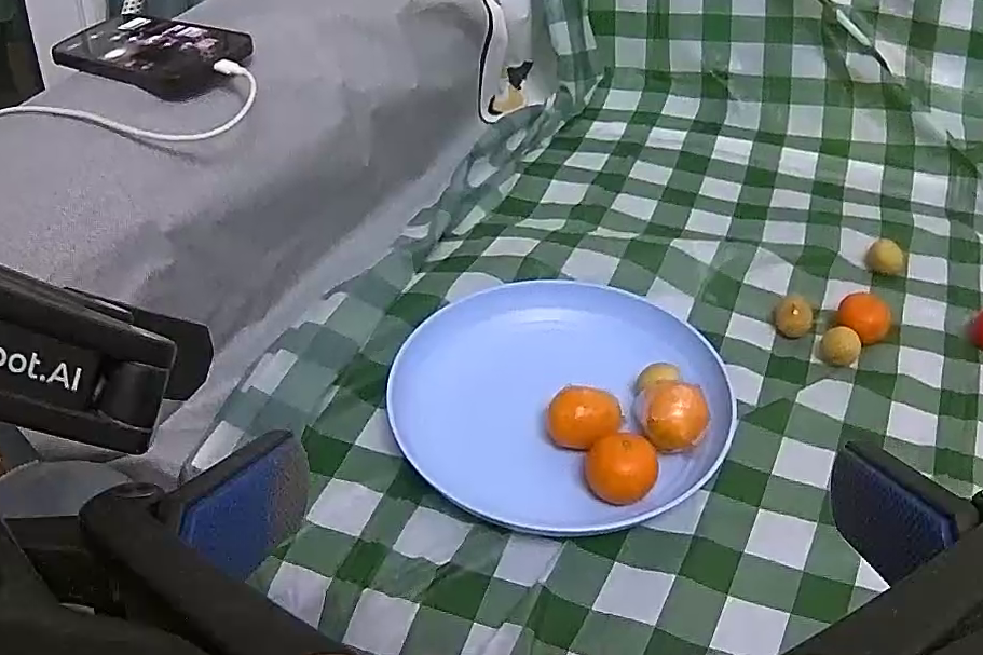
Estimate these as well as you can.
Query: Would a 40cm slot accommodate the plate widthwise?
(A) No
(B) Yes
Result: (B)
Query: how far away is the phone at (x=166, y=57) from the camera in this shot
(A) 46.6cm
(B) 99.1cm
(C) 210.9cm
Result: (A)
